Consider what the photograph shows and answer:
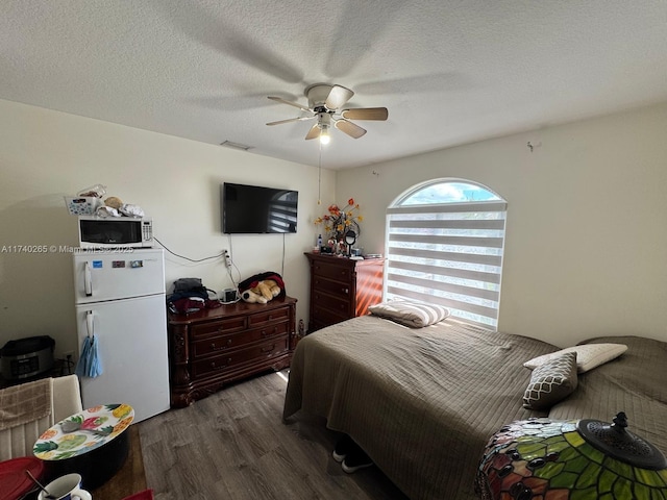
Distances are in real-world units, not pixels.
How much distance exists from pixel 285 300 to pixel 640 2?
3085 mm

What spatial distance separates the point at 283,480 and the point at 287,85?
2.48 metres

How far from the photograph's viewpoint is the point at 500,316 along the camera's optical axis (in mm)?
2473

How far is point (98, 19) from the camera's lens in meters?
1.17

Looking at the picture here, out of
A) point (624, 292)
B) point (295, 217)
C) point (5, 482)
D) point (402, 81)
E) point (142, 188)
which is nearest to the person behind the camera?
point (5, 482)

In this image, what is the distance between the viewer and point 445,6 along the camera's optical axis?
41.9 inches

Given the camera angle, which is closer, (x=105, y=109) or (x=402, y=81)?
(x=402, y=81)

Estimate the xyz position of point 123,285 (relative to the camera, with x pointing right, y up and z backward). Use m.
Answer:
(-1.58, -0.27, -2.00)

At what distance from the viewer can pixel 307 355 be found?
208 centimetres

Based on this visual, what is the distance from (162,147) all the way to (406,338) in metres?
2.91

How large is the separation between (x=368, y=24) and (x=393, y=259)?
2556 mm

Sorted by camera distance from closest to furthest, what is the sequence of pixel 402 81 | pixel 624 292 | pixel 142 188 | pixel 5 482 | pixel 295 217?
1. pixel 5 482
2. pixel 402 81
3. pixel 624 292
4. pixel 142 188
5. pixel 295 217

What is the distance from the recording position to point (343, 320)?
3.26 m

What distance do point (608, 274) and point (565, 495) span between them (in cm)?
231

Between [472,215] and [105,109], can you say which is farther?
[472,215]

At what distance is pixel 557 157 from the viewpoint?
2.12m

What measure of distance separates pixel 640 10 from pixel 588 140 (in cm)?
118

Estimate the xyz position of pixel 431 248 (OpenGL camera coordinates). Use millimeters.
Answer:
(1103, 18, -2977)

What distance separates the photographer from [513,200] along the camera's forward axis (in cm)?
237

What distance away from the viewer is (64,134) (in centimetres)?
216

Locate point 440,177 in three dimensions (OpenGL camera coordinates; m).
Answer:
(1.15, 0.78, -2.86)

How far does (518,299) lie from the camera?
2.36 m

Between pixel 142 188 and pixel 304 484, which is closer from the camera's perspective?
pixel 304 484
